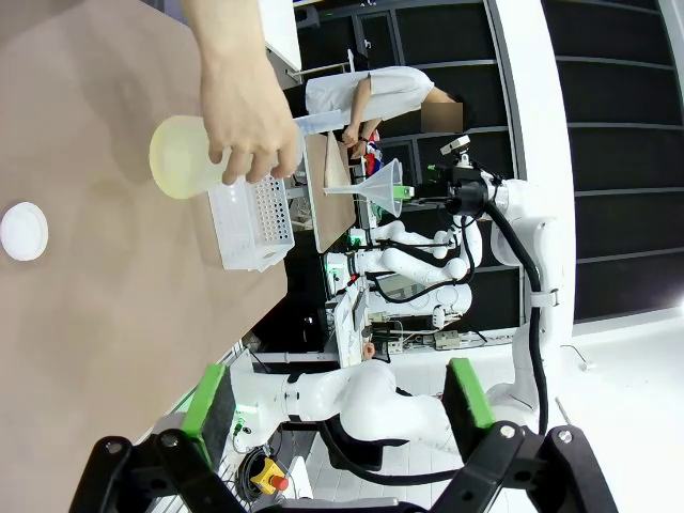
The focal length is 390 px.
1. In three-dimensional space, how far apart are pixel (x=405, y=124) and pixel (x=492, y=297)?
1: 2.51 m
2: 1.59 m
1: 2.51 m
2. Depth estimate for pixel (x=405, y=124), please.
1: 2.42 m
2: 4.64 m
2: 4.64 m
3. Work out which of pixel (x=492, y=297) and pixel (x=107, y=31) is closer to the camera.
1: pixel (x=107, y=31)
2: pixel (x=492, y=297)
1: pixel (x=107, y=31)
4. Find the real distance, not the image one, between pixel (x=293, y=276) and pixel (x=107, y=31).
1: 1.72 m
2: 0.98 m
1: 1.72 m
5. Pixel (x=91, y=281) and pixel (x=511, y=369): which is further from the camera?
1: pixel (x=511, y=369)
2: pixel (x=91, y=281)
1: pixel (x=511, y=369)
